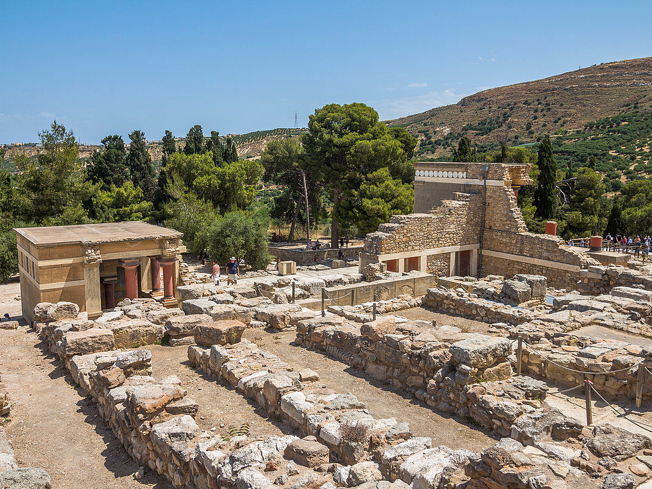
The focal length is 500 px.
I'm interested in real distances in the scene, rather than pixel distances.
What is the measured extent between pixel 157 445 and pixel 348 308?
8.26 meters

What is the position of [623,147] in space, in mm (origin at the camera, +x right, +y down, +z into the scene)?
(39768, -12932, 66238)

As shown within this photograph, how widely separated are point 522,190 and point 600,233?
776 centimetres

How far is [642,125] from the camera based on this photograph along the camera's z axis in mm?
69909

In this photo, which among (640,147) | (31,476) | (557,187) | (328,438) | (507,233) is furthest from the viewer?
(640,147)

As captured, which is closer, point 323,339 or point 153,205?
point 323,339

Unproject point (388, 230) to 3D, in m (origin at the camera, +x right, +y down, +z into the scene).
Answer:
(2.34, -0.53, 18.74)

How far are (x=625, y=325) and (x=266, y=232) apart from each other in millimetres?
21489

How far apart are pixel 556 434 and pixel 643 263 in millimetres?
14208

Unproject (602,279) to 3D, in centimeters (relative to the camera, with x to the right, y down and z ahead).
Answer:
(888, 111, 1589)

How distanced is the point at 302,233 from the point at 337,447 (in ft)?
135

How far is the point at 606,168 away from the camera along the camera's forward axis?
60.2m

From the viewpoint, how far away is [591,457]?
18.5 ft

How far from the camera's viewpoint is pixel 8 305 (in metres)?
18.9

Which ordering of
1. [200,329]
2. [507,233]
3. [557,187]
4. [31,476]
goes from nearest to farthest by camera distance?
[31,476] → [200,329] → [507,233] → [557,187]

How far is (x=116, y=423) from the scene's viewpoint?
24.9ft

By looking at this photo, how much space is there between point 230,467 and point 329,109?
3050 cm

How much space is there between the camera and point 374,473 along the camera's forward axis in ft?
17.8

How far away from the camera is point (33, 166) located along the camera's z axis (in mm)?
29262

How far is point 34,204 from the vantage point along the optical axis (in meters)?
28.9

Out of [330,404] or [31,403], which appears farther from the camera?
[31,403]

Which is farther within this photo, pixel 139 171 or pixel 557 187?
pixel 139 171

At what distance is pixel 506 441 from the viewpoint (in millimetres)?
5482
